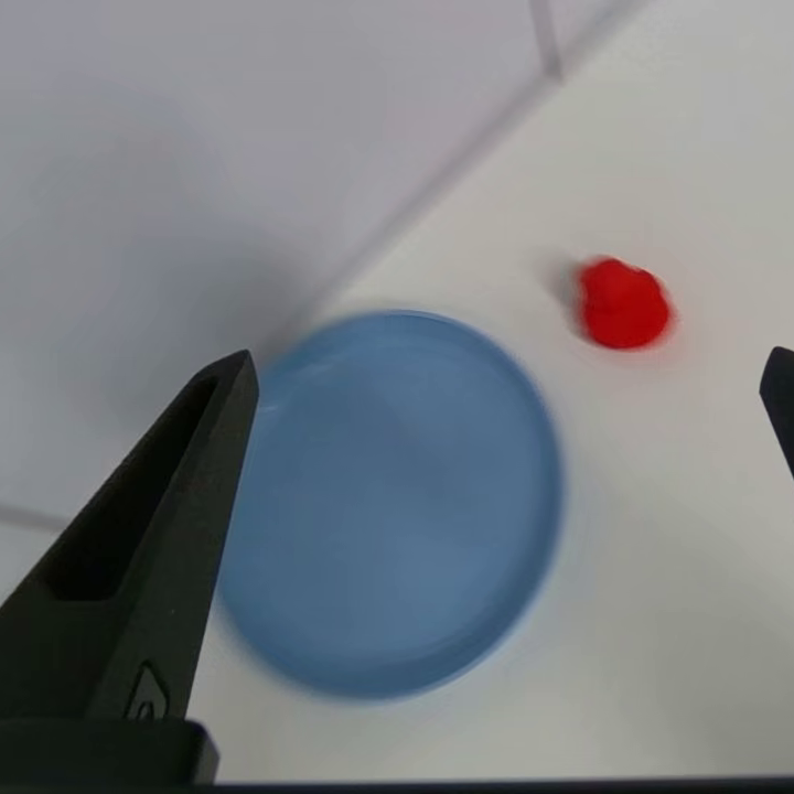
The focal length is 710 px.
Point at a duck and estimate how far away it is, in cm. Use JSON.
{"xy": [623, 304], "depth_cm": 35.4}
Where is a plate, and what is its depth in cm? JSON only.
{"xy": [393, 503], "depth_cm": 38.3}
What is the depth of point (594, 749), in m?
0.322
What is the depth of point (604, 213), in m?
0.409
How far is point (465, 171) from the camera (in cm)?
44.5
